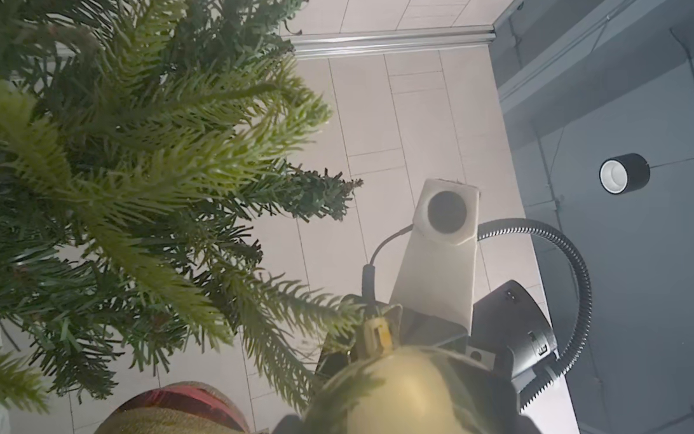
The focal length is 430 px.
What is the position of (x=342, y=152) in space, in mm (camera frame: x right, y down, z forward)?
(-6, -124, 870)

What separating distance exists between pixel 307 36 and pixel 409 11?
21.5 cm

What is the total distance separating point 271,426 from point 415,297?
24.54 inches

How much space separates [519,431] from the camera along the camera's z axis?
8.0 centimetres

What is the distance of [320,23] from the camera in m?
0.842

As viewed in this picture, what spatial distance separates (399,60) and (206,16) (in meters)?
0.822

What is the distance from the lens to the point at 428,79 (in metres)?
0.948

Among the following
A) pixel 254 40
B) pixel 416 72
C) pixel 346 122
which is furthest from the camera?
pixel 416 72

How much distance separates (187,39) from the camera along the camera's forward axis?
0.176 metres

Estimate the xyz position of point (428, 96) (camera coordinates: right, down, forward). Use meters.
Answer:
(0.189, -0.258, 0.942)

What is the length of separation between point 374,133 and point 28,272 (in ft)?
2.476

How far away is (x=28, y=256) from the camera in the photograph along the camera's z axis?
189 millimetres

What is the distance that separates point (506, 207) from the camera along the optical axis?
95.9 cm

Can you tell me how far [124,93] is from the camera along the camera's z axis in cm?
17.6

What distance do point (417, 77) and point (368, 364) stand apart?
3.036ft

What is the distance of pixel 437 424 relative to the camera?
78mm

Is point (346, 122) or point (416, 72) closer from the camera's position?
point (346, 122)

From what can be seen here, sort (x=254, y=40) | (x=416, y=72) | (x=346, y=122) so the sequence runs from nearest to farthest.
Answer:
(x=254, y=40) < (x=346, y=122) < (x=416, y=72)

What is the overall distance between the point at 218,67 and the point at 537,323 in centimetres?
27.9

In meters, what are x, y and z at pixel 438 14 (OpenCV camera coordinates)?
(0.196, -0.405, 0.866)

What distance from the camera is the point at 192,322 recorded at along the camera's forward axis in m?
0.151
